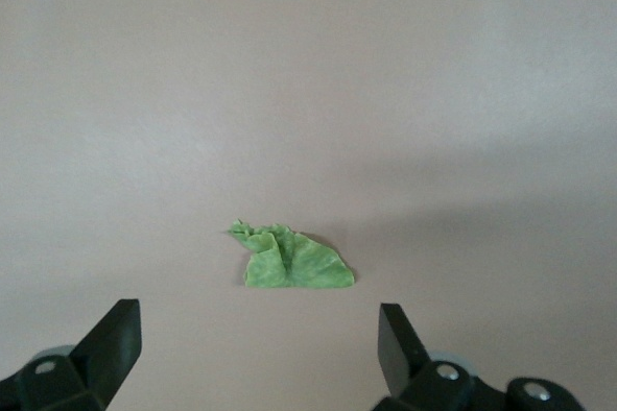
**How far away is the lettuce at pixel (293, 262) from the hand's fingertips? Measure in cm. Tell me briefly.**
Roughly 28.2 cm.

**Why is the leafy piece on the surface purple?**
It's green, not purple.

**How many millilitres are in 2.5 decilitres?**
2.5 decilitres is 250 millilitres.

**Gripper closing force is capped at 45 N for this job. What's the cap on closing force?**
45 N

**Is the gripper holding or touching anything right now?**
Nothing, the jaws are empty.

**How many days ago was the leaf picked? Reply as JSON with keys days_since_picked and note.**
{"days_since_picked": null, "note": "can't tell from a photo"}

